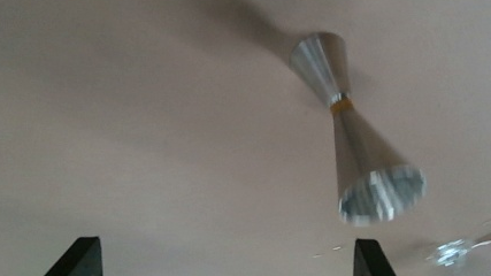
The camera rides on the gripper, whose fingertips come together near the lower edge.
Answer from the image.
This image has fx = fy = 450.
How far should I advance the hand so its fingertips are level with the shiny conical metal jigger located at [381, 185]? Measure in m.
0.071m
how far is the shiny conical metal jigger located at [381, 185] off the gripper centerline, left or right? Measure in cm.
Right 7.6cm
